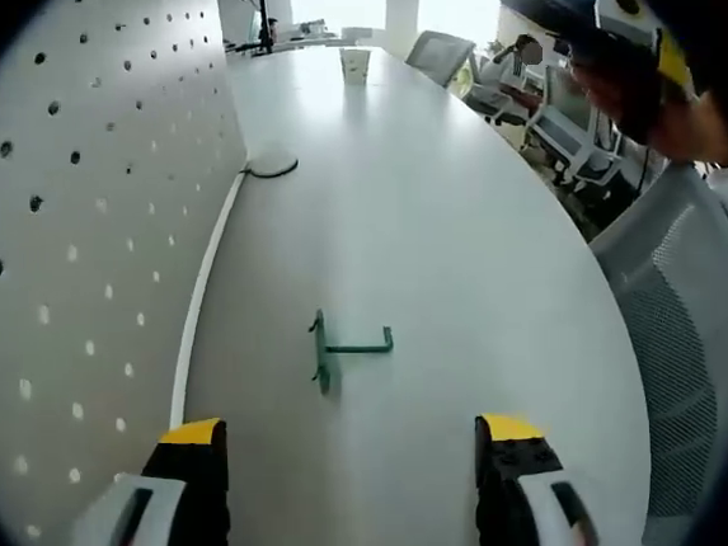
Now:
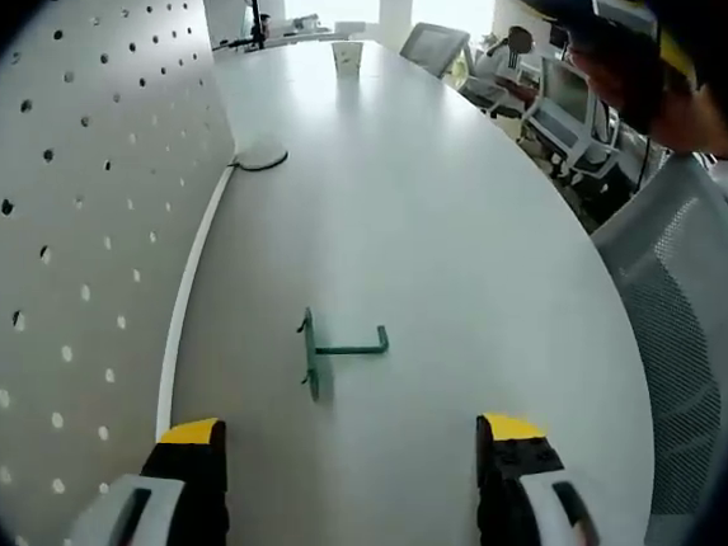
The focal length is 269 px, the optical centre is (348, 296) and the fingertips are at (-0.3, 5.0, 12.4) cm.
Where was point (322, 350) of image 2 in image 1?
[331, 349]
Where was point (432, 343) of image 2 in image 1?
[434, 345]
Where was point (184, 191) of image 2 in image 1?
[200, 196]
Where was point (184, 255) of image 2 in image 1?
[199, 259]
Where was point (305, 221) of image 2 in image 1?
[315, 227]
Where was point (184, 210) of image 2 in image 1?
[200, 214]
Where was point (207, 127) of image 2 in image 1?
[221, 135]
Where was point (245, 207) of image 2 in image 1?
[257, 213]
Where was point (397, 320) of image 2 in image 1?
[401, 322]
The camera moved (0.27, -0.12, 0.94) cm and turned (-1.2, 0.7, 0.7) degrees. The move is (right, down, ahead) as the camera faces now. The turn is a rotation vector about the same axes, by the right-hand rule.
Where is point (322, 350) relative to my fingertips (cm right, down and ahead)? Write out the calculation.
Match in image 1: (331, 349)
Lens distortion: small
Corrected for the turn = (331, 349) rotated by (1.2, -0.7, -0.7) degrees = (328, 343)
Disparity in y = 343 − 350 = -7 px, too small to triangulate
Depth ≈ 12.9 cm
Right of the camera = (x − centre x) × depth / focal length = (322 − 348) × 12.9 / 269 = -1.2 cm
Down from the camera = (y − centre y) × depth / focal length = (350 − 296) × 12.9 / 269 = 2.6 cm
From the fingertips = (right, down, depth) − fingertips = (-1.2, 2.6, 12.9) − (-0.3, 5.0, 12.4) = (-0.9, -2.4, 0.5) cm
Is that point where the fingertips would close? no
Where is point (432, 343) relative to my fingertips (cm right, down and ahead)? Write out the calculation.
Match in image 1: (434, 345)
Lens distortion: small
Corrected for the turn = (434, 345) rotated by (1.2, -0.7, -0.7) degrees = (431, 338)
Disparity in y = 338 − 343 = -5 px, too small to triangulate
Depth ≈ 13.8 cm
Right of the camera ≈ 4.5 cm
Down from the camera ≈ 2.5 cm
From the fingertips = (right, down, depth) − fingertips = (4.5, 2.5, 13.8) − (-0.3, 5.0, 12.4) = (4.8, -2.5, 1.4) cm
Is that point where the fingertips would close? no
